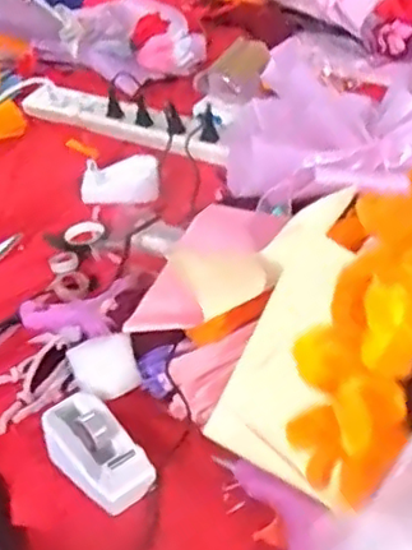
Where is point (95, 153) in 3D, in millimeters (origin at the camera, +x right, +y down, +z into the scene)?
(-157, -170, 1067)

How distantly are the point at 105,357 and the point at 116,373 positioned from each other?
1.8 cm

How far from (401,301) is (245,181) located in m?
0.589

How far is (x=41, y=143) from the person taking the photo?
112.8 centimetres

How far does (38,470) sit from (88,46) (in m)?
0.893

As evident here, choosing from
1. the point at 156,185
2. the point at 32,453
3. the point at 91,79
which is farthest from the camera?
the point at 91,79

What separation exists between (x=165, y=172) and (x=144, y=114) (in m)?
0.135

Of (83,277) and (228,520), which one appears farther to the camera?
(83,277)

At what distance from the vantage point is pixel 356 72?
121.3cm

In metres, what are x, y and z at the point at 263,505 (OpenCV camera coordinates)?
(0.044, 0.178, 0.578)

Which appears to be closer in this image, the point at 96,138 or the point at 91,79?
the point at 96,138

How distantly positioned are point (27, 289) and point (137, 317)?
21.8 cm

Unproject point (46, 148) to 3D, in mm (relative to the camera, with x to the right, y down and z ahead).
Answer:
(-236, -186, 1110)

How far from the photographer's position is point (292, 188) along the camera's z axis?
861 millimetres

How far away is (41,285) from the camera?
2.732 feet

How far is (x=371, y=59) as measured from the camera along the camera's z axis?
1.296m

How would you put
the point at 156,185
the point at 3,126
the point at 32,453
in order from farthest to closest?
the point at 3,126 > the point at 156,185 > the point at 32,453

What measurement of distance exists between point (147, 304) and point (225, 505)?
0.657 feet

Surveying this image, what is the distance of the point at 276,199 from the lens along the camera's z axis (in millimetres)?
867

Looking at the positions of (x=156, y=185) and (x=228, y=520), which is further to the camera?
(x=156, y=185)

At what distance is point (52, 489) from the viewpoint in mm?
621

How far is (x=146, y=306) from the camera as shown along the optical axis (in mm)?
689

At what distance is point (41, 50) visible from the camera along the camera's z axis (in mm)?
1328
